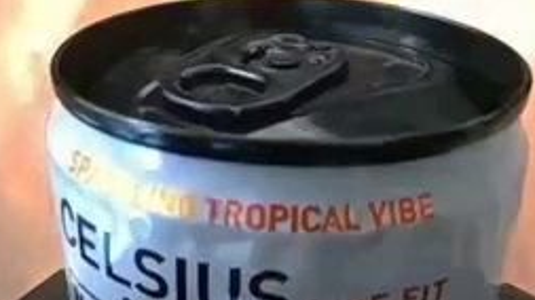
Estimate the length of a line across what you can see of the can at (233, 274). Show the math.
True size: about 4.5 cm
Opposite edges: (68, 274), (497, 274)
Size in pixels = 497 - 68 = 429 px
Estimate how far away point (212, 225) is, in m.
0.061
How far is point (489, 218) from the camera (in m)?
0.066
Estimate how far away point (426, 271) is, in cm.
6.4
